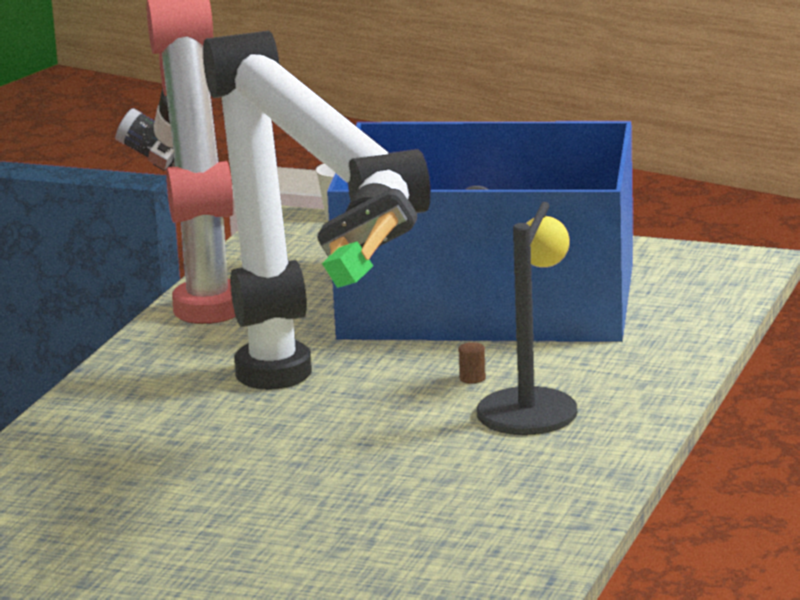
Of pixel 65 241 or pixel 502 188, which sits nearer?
pixel 502 188

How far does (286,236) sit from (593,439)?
0.891 m

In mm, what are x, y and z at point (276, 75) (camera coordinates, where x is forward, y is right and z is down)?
(3571, -160, -291)

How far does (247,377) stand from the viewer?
3.688m

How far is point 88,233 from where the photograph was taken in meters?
5.355

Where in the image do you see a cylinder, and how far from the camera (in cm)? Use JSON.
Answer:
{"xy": [472, 363], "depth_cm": 366.1}

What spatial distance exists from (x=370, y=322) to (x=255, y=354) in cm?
20.2

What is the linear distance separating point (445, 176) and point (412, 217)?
2.449ft

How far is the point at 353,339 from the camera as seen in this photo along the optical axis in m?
3.833

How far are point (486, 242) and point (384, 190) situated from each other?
426 mm

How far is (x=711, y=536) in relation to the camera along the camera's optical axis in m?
5.202

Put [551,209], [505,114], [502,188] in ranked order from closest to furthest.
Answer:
1. [551,209]
2. [502,188]
3. [505,114]

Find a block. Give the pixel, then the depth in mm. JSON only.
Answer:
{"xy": [347, 264], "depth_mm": 3199}

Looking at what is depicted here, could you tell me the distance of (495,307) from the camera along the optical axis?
12.429 feet

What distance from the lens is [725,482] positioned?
5.416 meters

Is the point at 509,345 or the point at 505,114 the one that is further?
the point at 505,114

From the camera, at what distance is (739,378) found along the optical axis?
5.884 meters

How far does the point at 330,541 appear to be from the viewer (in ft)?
10.698

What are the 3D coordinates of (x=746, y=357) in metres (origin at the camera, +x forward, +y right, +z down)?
(3.765, 0.474, 0.079)
